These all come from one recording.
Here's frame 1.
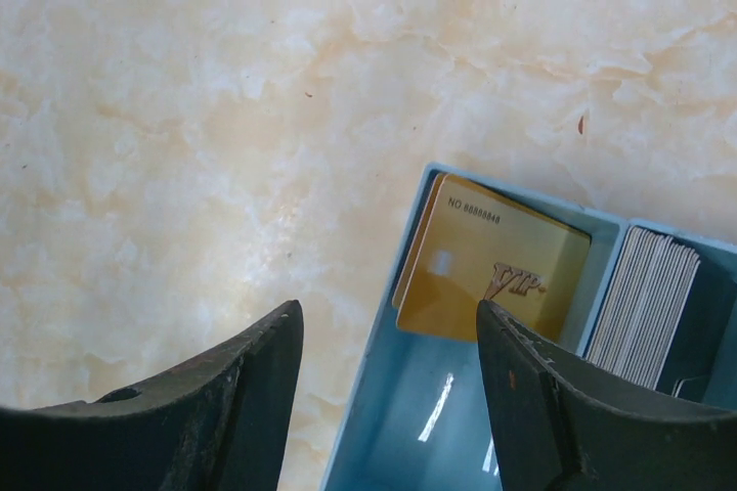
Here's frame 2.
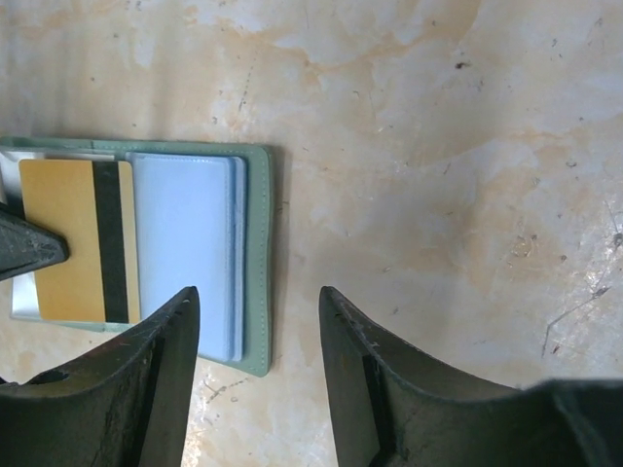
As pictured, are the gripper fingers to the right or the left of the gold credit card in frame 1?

Left.

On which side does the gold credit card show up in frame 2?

Left.

